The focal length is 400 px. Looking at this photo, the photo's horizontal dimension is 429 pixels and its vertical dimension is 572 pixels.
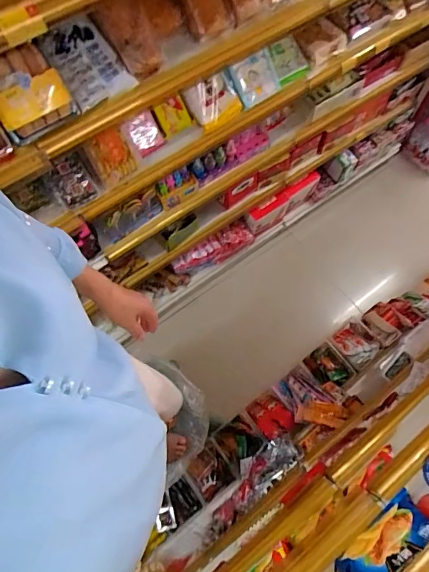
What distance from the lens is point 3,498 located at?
21.6cm

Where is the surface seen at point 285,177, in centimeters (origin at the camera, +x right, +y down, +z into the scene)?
(30.1, -45.6, 167.8)

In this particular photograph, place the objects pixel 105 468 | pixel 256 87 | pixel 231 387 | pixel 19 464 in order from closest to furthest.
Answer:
pixel 19 464
pixel 105 468
pixel 256 87
pixel 231 387

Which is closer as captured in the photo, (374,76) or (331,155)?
(374,76)

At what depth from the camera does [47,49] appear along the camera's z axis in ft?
2.678

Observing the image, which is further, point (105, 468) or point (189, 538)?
point (189, 538)

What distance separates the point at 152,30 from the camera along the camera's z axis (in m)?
0.862

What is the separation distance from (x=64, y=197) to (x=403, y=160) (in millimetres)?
1900

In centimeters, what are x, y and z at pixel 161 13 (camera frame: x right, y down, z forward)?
(-11.1, -57.2, 84.7)

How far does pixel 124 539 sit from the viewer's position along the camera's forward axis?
1.230 feet

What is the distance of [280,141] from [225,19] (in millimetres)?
597

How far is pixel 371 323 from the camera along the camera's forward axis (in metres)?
1.781

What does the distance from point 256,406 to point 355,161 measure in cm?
117.2

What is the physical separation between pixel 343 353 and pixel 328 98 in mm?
1008

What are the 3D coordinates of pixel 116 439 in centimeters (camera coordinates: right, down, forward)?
(-7.9, 12.4, 32.6)

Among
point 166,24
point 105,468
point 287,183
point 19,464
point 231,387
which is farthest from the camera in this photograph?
point 231,387

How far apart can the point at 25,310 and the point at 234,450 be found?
1415 millimetres

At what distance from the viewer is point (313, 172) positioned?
178.5 cm

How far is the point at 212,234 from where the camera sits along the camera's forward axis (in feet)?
5.495

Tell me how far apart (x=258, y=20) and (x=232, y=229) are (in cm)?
90.0

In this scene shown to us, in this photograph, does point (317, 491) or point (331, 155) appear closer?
point (317, 491)

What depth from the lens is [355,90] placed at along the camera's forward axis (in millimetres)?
1428

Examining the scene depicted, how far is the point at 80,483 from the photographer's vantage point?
27.5cm
